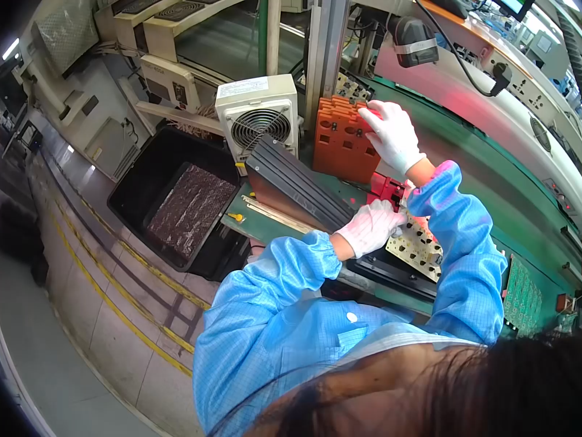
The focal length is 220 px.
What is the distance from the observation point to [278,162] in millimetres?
423

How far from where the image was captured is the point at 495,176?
58.8cm

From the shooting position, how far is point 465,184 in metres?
0.57

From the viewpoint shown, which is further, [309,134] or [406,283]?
[309,134]

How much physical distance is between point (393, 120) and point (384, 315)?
326mm

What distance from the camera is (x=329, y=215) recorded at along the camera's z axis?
0.47 m

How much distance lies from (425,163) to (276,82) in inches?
12.21

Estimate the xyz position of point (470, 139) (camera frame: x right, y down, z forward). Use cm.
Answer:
(72.8, -31.9, 65.0)

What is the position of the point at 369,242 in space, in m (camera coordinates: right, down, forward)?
(0.131, 0.040, 0.355)

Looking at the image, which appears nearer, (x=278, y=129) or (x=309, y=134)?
(x=278, y=129)

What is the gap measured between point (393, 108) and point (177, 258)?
3.355ft

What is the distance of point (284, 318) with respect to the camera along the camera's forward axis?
0.31 meters

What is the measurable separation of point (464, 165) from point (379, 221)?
570mm

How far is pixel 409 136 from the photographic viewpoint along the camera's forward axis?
0.33m

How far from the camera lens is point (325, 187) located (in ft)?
1.61

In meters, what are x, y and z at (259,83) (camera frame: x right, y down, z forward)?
(-0.063, -0.259, 0.371)

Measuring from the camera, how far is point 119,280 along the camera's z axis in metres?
1.30

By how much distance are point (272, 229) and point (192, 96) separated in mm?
538

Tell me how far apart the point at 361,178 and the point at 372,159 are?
2.77 inches

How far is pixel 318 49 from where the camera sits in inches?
12.94
